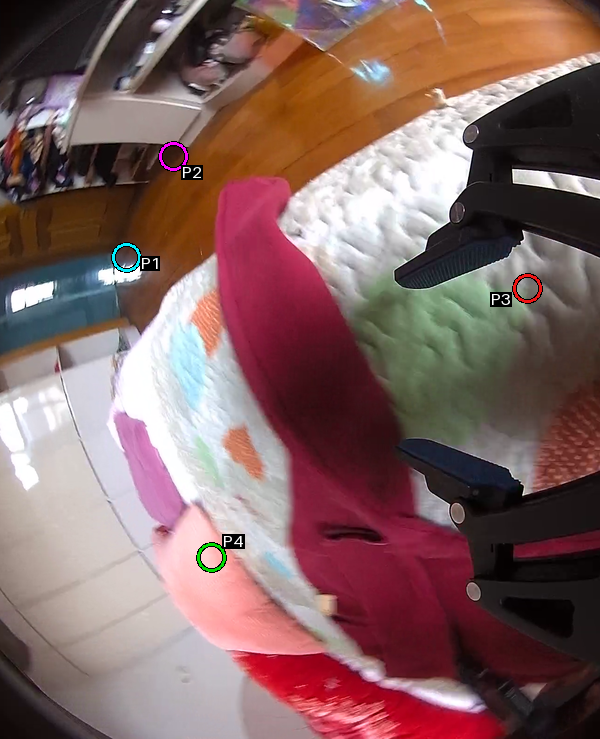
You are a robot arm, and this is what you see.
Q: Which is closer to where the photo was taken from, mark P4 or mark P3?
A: Mark P3
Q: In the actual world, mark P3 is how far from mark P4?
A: Around 0.588m
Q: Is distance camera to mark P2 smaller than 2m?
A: Yes
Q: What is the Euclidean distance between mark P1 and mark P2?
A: Around 1.214m
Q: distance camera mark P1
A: Around 2.088m
